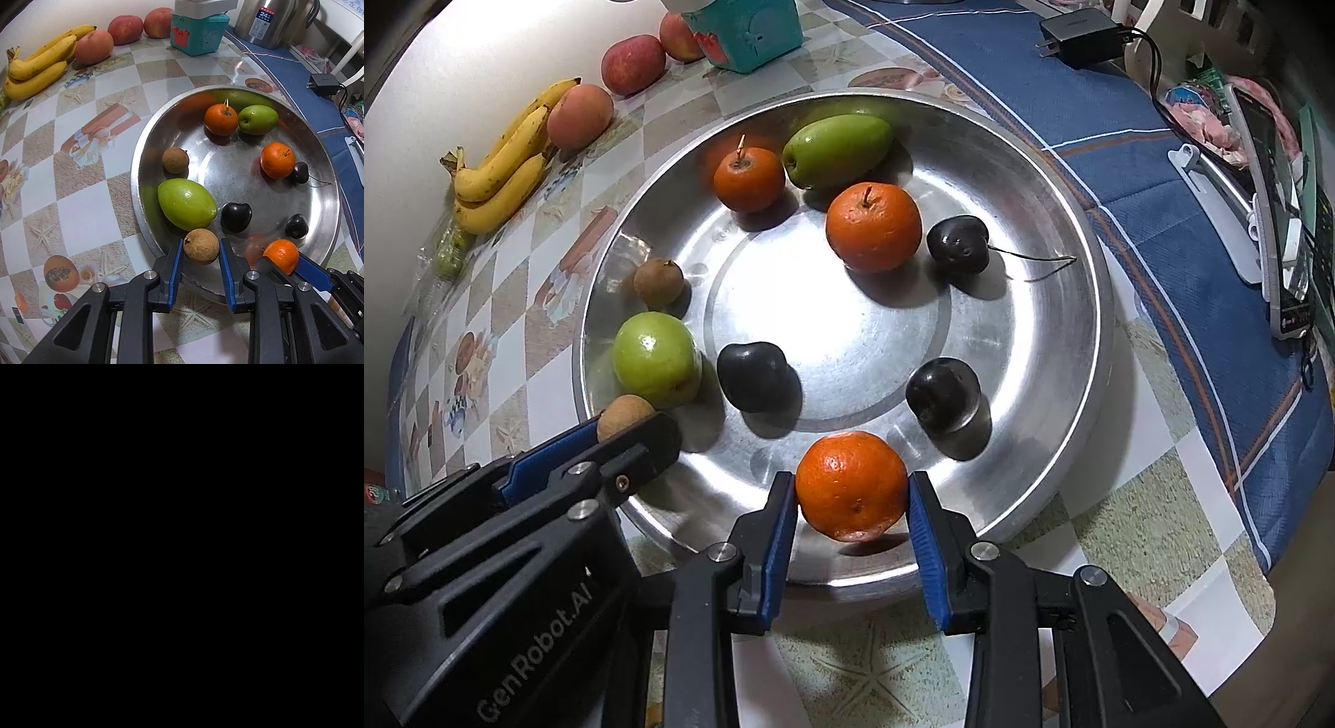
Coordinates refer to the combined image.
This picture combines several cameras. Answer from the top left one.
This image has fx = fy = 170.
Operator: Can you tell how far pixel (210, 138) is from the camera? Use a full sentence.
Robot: The depth of pixel (210, 138) is 187 millimeters.
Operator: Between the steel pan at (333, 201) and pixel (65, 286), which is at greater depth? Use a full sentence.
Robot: Comparing pixel (65, 286) and the steel pan at (333, 201), the more distant object is the steel pan at (333, 201).
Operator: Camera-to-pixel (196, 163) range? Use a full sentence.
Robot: The camera is separated from pixel (196, 163) by 176 millimeters.
